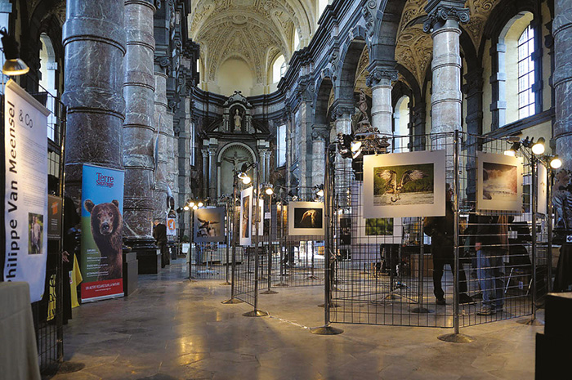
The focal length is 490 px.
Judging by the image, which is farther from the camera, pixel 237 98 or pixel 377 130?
pixel 237 98

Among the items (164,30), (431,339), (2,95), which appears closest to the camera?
(2,95)

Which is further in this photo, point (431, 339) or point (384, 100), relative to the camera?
point (384, 100)

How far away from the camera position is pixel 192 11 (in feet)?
111

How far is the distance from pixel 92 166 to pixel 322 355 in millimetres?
4735

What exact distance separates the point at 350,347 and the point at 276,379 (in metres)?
1.34

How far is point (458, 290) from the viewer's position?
562 centimetres

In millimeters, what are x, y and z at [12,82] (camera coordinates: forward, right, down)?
(3295, -1855, -732)

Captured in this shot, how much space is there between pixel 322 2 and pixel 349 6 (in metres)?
7.64

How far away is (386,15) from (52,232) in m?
15.9

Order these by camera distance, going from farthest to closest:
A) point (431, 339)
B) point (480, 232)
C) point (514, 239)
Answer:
point (514, 239), point (480, 232), point (431, 339)

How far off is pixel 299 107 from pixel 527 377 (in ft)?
93.5

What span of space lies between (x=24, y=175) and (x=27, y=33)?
14246 mm

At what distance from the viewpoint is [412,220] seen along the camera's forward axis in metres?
11.4

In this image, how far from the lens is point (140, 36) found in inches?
477

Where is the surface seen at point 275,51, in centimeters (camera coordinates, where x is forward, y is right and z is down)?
(4238, -89, -1212)

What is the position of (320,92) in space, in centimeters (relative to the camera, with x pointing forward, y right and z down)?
(2852, 204, -571)

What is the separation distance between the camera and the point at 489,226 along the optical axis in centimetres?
707

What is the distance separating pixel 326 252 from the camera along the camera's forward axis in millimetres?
6047

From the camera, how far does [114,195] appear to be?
26.4ft

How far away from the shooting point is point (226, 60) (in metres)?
43.8

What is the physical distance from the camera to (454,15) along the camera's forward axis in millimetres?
13523

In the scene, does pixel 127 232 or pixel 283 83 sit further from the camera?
pixel 283 83
